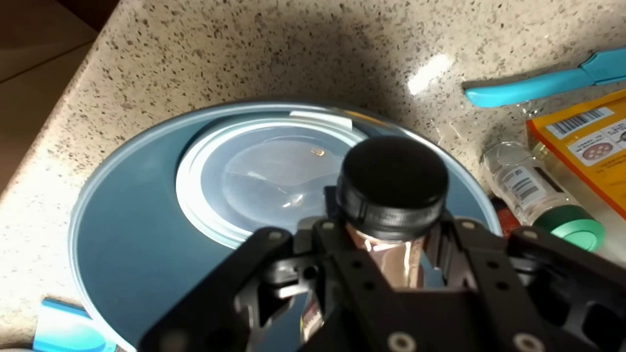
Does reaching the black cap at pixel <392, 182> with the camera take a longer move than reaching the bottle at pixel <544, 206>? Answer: No.
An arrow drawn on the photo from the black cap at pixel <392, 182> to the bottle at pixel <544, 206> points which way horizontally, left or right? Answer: Right.
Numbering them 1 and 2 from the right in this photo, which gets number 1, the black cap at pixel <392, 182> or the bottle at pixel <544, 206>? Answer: The bottle.
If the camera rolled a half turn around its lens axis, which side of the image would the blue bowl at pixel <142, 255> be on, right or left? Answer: Right.
